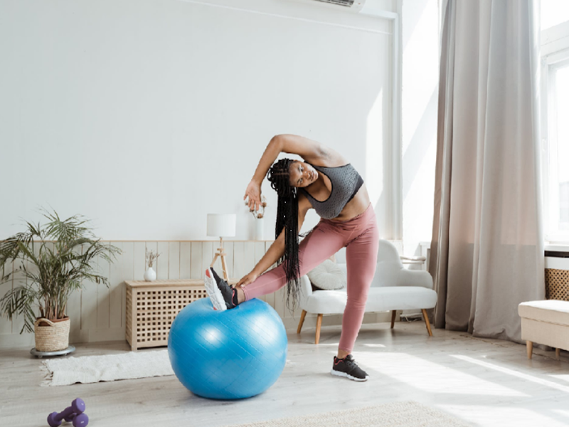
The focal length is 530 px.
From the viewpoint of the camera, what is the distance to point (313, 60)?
5053 mm

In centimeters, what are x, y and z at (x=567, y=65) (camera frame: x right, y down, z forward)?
(231, -121, 438)

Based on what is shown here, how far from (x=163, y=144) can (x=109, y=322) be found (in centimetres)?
150

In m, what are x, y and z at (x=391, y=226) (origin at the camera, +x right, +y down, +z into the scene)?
(1.07, 0.13, 5.33)

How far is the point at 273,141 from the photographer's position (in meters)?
2.44

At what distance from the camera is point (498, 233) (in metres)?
4.29

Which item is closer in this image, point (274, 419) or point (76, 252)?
point (274, 419)

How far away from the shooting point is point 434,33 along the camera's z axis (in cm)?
551

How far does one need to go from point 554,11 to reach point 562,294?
2378 mm

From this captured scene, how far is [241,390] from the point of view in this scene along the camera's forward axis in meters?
2.53

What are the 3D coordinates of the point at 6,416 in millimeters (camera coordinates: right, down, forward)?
(-1240, 907, 2375)

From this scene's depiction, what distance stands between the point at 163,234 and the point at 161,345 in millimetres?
936

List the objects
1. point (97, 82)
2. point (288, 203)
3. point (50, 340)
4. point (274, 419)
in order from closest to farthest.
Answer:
point (274, 419)
point (288, 203)
point (50, 340)
point (97, 82)

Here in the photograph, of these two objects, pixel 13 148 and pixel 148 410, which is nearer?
pixel 148 410

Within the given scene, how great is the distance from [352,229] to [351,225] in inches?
1.1

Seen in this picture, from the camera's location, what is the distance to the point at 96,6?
430 cm

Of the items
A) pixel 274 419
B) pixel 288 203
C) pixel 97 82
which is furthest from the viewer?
pixel 97 82

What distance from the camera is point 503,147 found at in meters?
4.29

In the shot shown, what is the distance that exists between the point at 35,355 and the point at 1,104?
1.88 metres

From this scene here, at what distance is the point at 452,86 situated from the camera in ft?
16.1

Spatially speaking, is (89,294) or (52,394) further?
(89,294)

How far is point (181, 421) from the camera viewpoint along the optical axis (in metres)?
2.33

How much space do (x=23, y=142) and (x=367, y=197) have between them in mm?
2728
